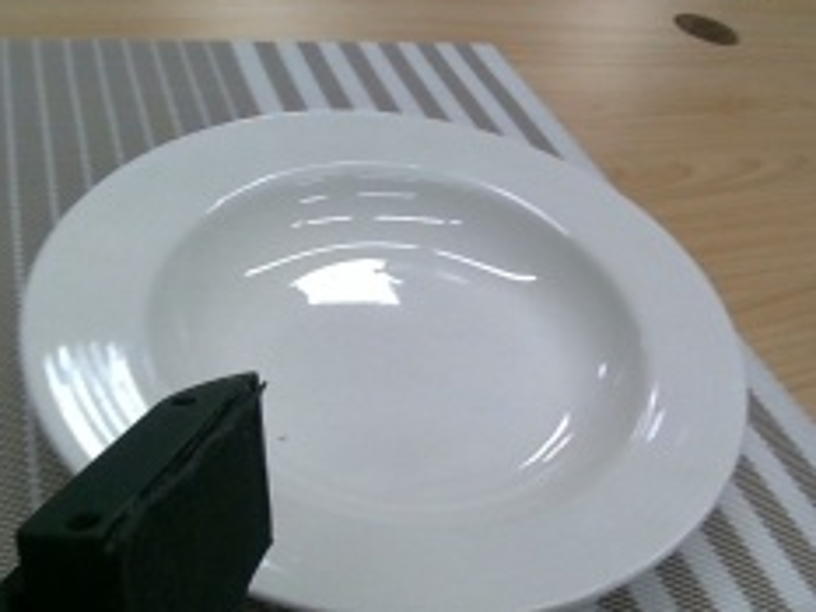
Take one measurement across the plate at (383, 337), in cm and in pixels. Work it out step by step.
Physical size ≈ 20.0 cm
Edge pixels: (21, 296), (739, 440)
Size in pixels = √((739 - 21)² + (440 - 296)²) = 732 px
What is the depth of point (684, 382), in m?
0.234
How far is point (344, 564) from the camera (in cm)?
16.9
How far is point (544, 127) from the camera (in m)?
0.396
